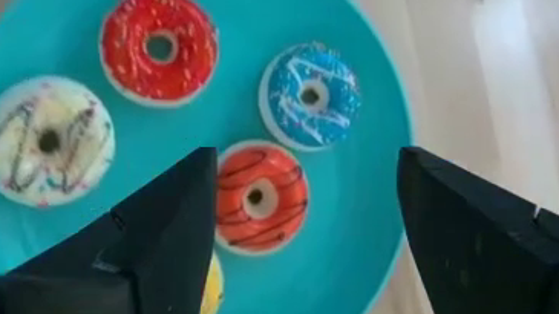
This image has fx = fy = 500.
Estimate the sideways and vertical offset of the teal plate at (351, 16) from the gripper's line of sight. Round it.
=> 3 centimeters right / 1 centimeter up
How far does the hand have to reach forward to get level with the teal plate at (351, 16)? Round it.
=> 14 centimeters
